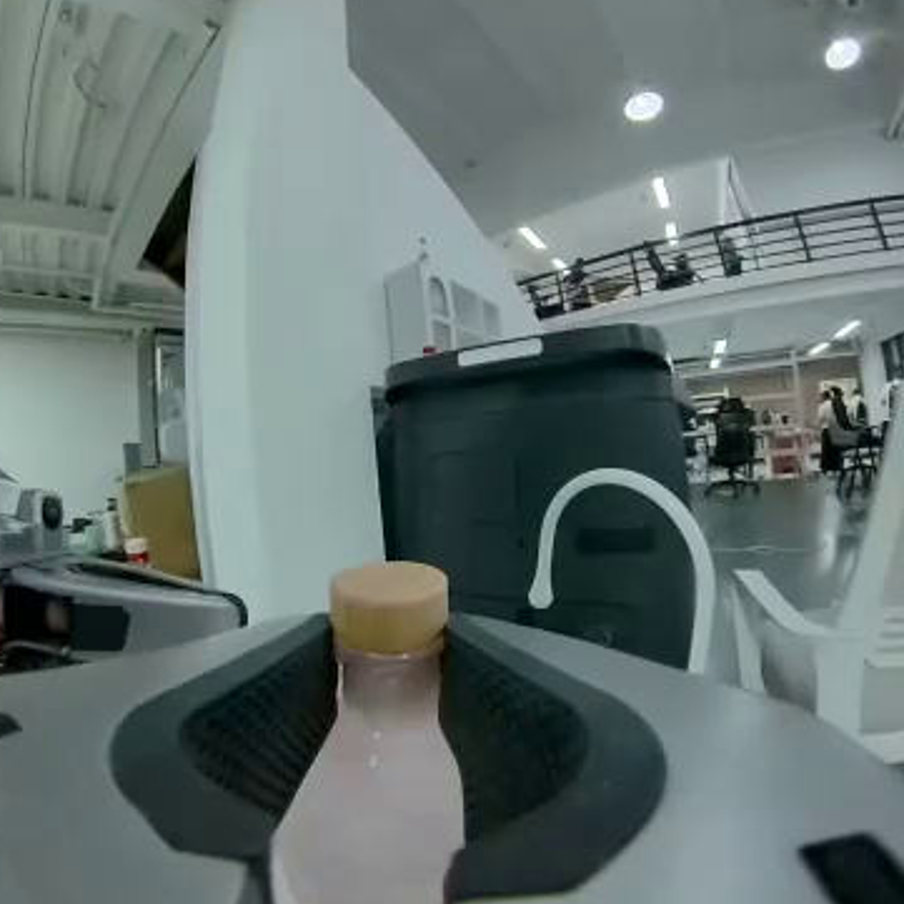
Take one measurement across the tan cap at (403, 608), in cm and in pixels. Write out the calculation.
Actual size: about 3.2 cm
Endpoints: (331, 608), (446, 608)
Apparent size = 446 - 331 = 115 px
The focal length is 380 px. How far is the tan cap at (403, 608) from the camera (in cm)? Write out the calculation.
Depth = focal length * actual size / apparent size = 380 * 3.2 / 115 = 10.6 cm
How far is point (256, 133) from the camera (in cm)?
53.1
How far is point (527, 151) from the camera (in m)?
4.162
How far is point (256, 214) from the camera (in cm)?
53.1
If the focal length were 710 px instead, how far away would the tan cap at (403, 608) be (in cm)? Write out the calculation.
Depth = focal length * actual size / apparent size = 710 * 3.2 / 115 = 19.8 cm
